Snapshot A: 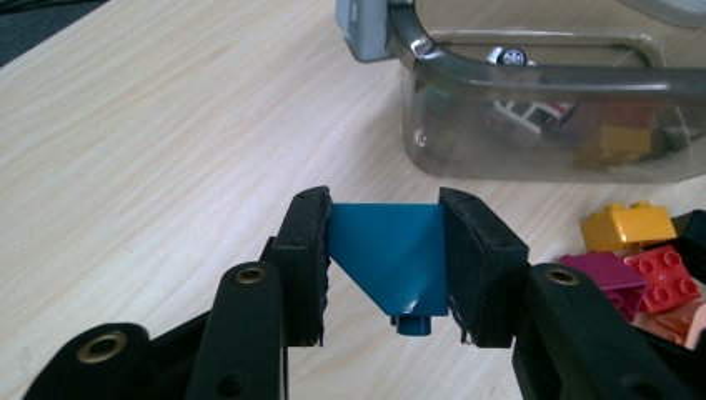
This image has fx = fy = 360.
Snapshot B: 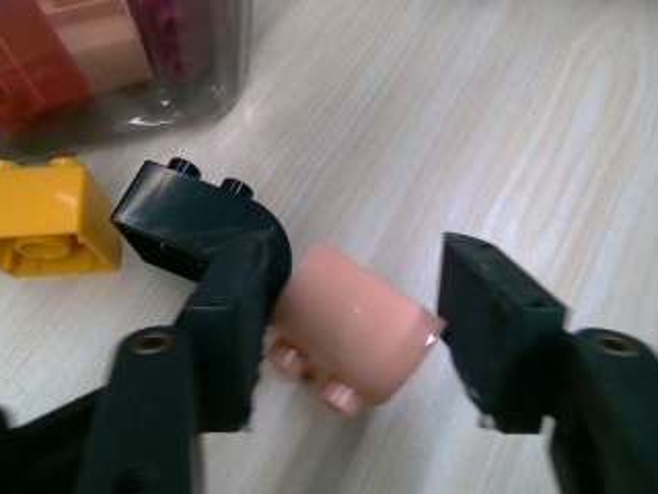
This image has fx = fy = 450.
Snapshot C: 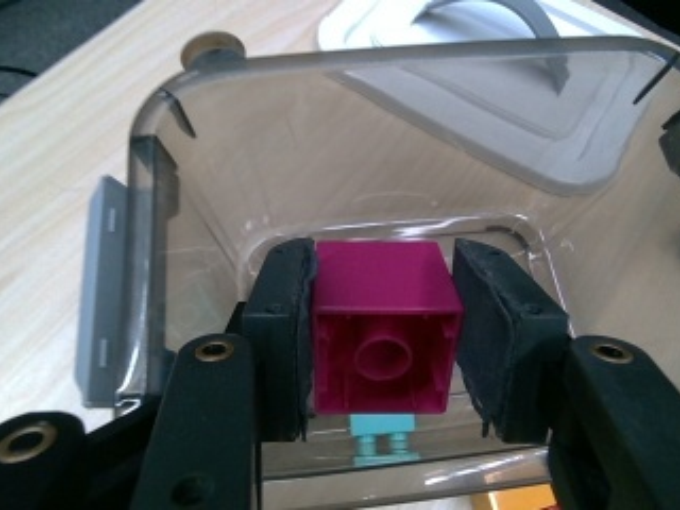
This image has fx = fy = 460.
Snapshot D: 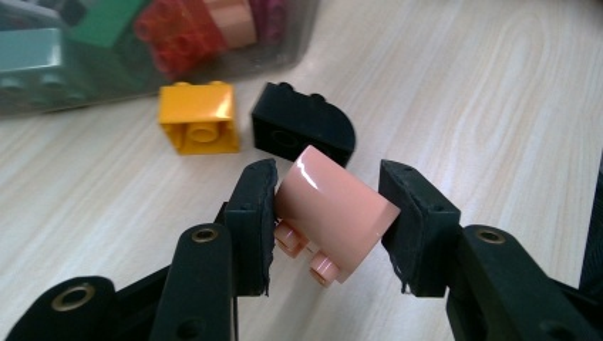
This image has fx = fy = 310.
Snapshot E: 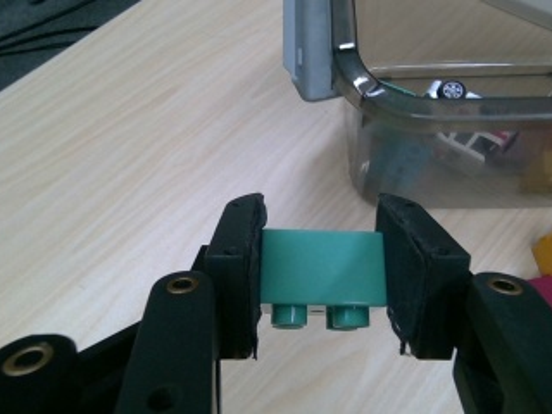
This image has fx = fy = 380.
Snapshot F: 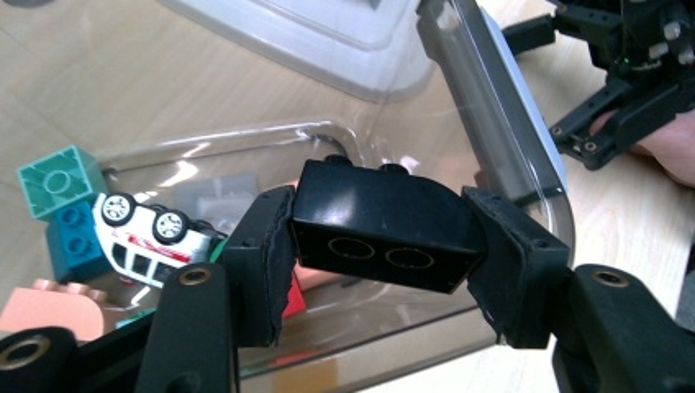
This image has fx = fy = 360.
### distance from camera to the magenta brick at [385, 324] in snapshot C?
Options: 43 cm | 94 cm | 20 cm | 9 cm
9 cm

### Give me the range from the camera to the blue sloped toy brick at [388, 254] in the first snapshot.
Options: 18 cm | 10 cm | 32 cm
10 cm

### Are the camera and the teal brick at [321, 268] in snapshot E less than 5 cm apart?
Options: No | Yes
No

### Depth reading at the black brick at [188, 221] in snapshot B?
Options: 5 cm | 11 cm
11 cm

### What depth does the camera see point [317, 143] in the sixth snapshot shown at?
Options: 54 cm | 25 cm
25 cm

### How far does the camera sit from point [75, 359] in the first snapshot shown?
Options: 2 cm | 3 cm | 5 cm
5 cm

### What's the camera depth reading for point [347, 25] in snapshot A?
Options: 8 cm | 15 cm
15 cm

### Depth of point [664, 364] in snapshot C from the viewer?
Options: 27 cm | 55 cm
27 cm

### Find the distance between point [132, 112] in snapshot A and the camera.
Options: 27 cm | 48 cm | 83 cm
27 cm

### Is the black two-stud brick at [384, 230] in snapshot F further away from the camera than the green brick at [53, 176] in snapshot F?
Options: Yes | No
No

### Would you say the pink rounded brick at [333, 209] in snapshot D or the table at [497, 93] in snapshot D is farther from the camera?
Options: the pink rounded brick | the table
the table

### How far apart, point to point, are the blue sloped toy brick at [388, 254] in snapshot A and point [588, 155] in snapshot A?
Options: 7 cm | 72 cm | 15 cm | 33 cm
15 cm

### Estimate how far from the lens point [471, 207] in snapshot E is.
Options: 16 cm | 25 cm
25 cm

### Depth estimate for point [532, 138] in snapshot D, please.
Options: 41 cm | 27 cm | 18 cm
18 cm

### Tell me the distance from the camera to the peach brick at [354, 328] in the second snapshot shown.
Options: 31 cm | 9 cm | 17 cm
9 cm

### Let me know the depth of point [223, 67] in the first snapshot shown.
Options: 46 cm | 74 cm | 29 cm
29 cm

